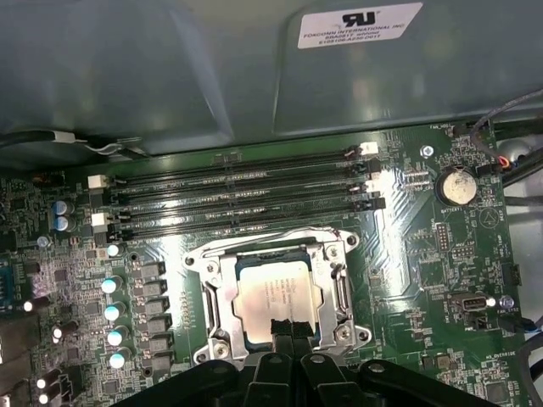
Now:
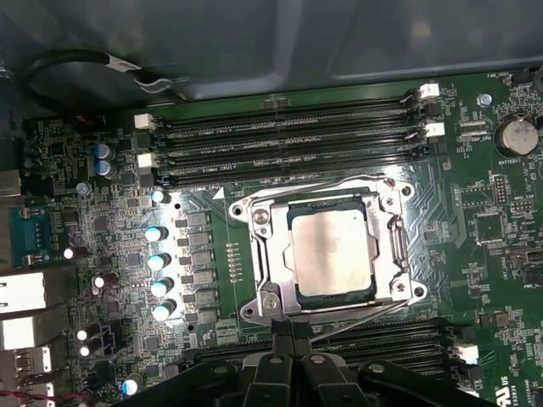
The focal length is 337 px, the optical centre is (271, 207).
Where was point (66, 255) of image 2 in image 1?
[25, 308]
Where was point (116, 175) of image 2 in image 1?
[75, 228]
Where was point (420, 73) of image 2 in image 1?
[365, 126]
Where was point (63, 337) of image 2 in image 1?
[25, 382]
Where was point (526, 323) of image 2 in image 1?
[467, 364]
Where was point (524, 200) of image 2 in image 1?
[465, 247]
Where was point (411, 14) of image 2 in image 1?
[333, 95]
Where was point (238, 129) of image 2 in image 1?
[191, 183]
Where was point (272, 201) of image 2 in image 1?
[222, 252]
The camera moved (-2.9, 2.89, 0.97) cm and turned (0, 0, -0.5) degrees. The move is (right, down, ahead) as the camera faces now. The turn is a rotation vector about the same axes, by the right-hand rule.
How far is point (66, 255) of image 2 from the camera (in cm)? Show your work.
Same point in image 1: (25, 308)
Lens distortion: small
With the camera's turn undone = (25, 308) rotated by (0, 0, 0.5) degrees = (24, 306)
Parallax in y = 306 - 255 = 51 px
Pixels from centre = 306 - 207 = 99 px
Depth = (focal length · move down - pixels from centre · move ahead) / parallax = (337 · 2.89 - 99 · 0.97) / 51 = (973.93 - 96.03) / 51 = 877.9 / 51 = 17.2 cm
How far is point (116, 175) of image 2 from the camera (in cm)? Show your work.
Same point in image 1: (75, 228)
Lens distortion: small
With the camera's turn undone = (75, 228) rotated by (0, 0, 0.5) degrees = (75, 226)
Parallax in y = 226 - 175 = 51 px
Pixels from centre = 226 - 207 = 19 px
Depth = (focal length · move down - pixels from centre · move ahead) / parallax = (337 · 2.89 - 19 · 0.97) / 51 = (973.93 - 18.43) / 51 = 955.5 / 51 = 18.7 cm
